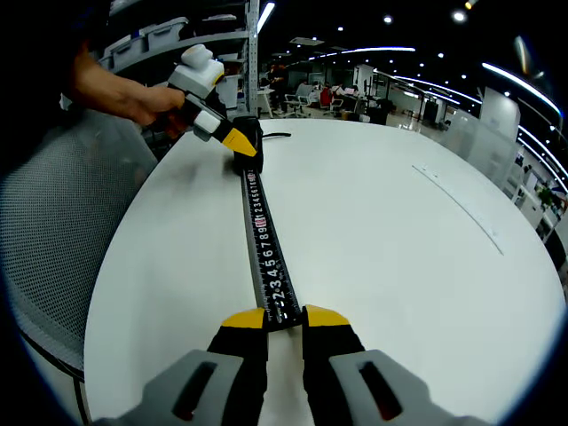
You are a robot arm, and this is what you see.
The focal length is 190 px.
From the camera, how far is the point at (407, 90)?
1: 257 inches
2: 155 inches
2
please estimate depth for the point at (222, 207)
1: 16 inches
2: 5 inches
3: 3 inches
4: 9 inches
4
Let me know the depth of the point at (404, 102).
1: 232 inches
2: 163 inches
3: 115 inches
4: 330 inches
2
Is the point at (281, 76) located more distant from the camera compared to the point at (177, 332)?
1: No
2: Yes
2
